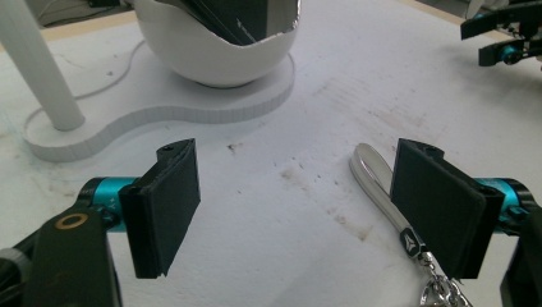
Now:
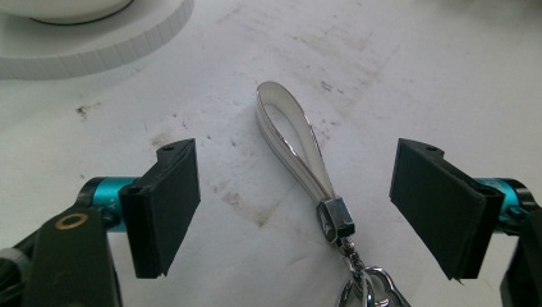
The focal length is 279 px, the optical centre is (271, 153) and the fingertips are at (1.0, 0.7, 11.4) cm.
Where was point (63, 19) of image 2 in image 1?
[219, 85]
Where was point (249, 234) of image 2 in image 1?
[355, 245]
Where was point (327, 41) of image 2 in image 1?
[393, 117]
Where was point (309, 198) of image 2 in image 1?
[393, 227]
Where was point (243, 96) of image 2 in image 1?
[338, 150]
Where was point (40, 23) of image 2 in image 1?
[204, 86]
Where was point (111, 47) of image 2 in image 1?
[251, 107]
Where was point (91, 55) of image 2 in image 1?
[238, 111]
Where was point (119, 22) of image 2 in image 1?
[253, 89]
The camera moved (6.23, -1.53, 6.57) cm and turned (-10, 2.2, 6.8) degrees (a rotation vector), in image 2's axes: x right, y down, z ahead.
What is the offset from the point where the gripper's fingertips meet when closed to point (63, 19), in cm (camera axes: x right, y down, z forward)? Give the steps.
Match in image 1: (219, 85)
Lens distortion: small
Corrected for the turn = (219, 85) rotated by (10, -2.2, -6.8) degrees = (193, 38)
Parallax in x = 193 - 63 = 130 px
Pixels from centre = 193 - 271 = -78 px
Depth = (focal length · move right - pixels from centre · move ahead) / parallax = (279 · 6.23 - (-78) · 6.57) / 130 = (1738.17 - (-512.46)) / 130 = 2250.63 / 130 = 17.3 cm
Right of the camera ≈ -13.1 cm
Down from the camera ≈ -8.4 cm
From the fingertips = (right, down, depth) - fingertips = (-13.1, -8.4, 17.3) - (1.0, 0.7, 11.4) = (-14.1, -9.1, 5.9) cm
Between the fingers? no
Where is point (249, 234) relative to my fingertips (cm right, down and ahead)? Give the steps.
Match in image 1: (355, 245)
Lens distortion: small
Corrected for the turn = (355, 245) rotated by (10, -2.2, -6.8) degrees = (348, 184)
Parallax in x = 348 - 249 = 99 px
Pixels from centre = 348 - 271 = 77 px
Depth = (focal length · move right - pixels from centre · move ahead) / parallax = (279 · 6.23 - 77 · 6.57) / 99 = (1738.17 - 505.89) / 99 = 1232.28 / 99 = 12.4 cm
Right of the camera = (x - centre x) · depth / focal length = (249 - 271) · 12.4 / 279 = -1.0 cm
Down from the camera = (y - centre y) · depth / focal length = (234 - 153) · 12.4 / 279 = 3.6 cm
From the fingertips = (right, down, depth) - fingertips = (-1.0, 3.6, 12.4) - (1.0, 0.7, 11.4) = (-2.0, 2.9, 1.0) cm
Between the fingers? no
